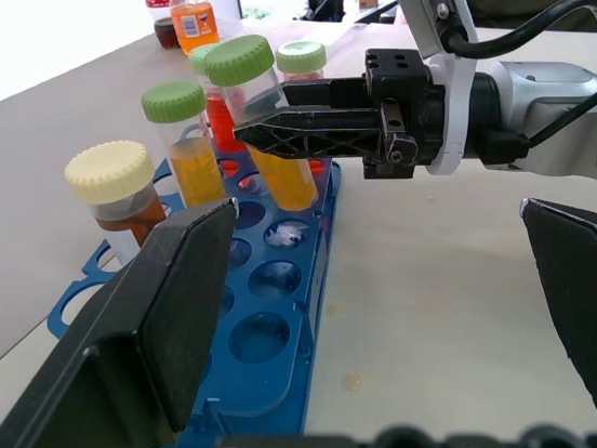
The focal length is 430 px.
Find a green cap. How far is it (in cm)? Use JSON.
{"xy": [178, 101], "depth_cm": 23.1}
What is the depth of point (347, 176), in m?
0.377
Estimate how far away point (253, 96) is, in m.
0.219
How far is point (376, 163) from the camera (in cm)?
23.7
